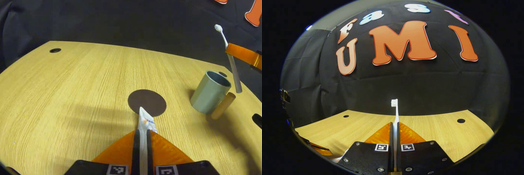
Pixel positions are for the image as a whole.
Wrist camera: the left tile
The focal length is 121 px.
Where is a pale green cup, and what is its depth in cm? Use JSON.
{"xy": [210, 92], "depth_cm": 25.3}
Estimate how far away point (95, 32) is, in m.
0.490
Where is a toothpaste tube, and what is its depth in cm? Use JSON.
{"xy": [146, 122], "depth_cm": 21.1}
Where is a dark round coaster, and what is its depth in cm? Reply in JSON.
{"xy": [147, 102], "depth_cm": 29.1}
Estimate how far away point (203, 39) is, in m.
0.541
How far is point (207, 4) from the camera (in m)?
0.396
